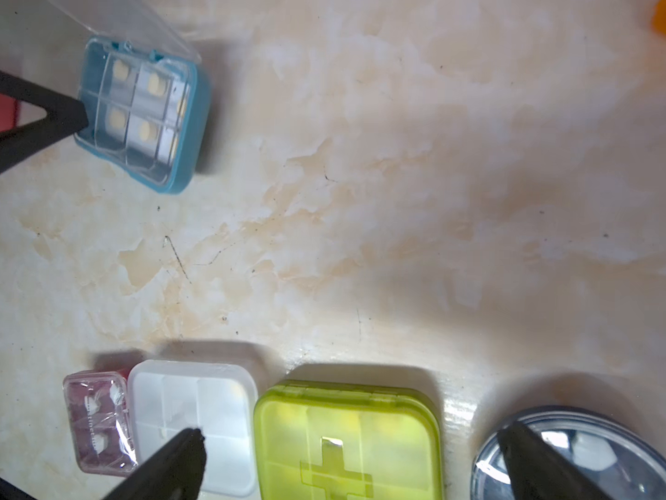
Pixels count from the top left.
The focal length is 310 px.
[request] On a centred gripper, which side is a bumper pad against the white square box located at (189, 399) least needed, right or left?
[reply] right
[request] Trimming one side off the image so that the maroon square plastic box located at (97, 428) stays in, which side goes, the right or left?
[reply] right
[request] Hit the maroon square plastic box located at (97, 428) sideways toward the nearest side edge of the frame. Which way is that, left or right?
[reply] left
